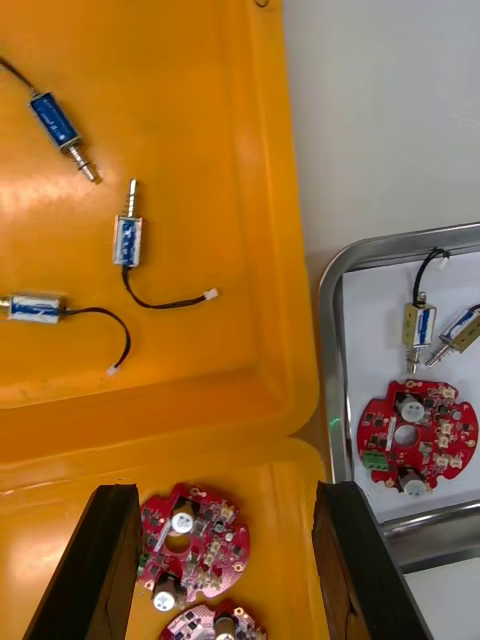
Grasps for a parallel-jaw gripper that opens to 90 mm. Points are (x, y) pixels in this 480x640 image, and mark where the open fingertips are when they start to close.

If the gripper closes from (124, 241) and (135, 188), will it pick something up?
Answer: No

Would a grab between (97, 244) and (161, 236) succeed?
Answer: Yes

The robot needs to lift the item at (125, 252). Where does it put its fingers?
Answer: [[96, 247], [160, 246]]

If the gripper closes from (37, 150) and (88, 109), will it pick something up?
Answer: Yes

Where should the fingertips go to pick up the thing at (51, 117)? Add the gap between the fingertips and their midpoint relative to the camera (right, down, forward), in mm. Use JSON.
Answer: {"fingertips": [[45, 159], [96, 125]], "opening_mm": 37, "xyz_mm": [-95, -100, 234]}

